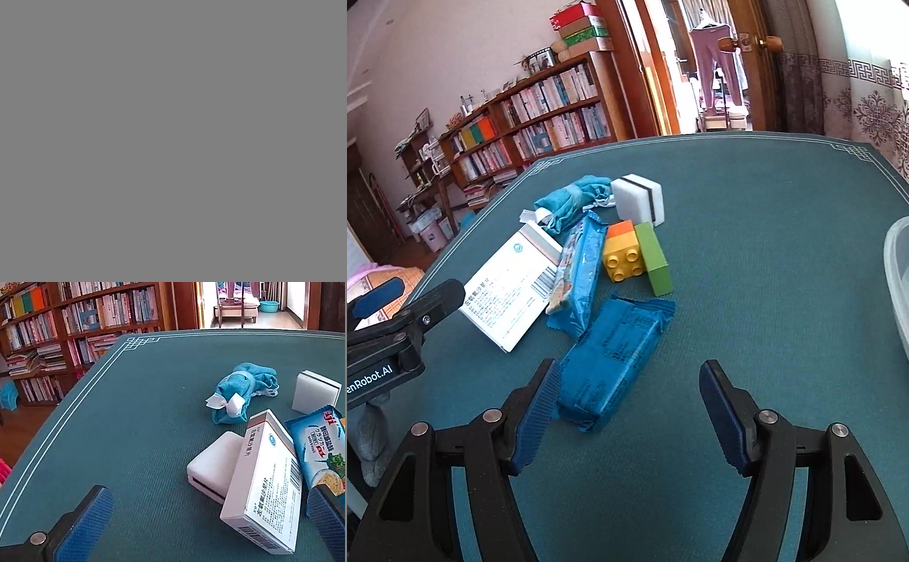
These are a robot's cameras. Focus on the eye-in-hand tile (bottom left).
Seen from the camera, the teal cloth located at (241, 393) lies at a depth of 25.3 cm.
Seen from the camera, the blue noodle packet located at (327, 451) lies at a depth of 16.6 cm.
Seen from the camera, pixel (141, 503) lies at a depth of 20.9 cm.
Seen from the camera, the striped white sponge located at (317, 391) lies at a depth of 23.0 cm.
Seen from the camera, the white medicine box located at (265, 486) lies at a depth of 14.2 cm.
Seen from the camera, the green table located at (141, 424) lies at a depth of 29.8 cm.
